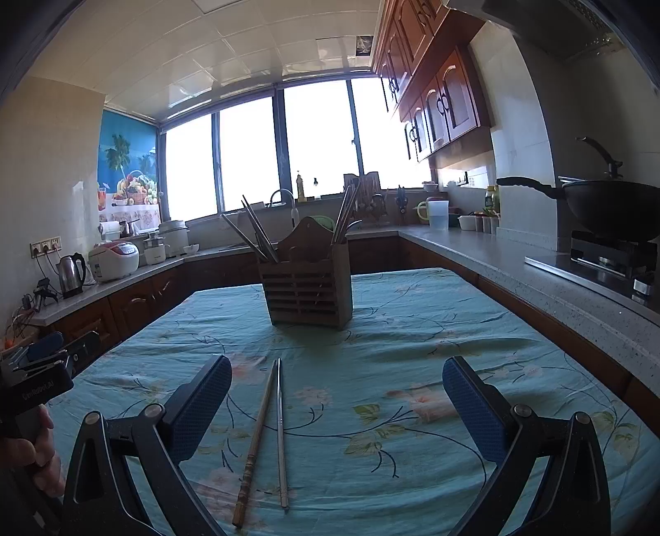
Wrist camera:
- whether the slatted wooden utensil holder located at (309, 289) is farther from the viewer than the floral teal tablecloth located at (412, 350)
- Yes.
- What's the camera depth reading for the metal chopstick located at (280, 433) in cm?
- ~18.9 centimetres.
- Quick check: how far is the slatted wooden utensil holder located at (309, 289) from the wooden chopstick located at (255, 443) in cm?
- ~24.5 centimetres.
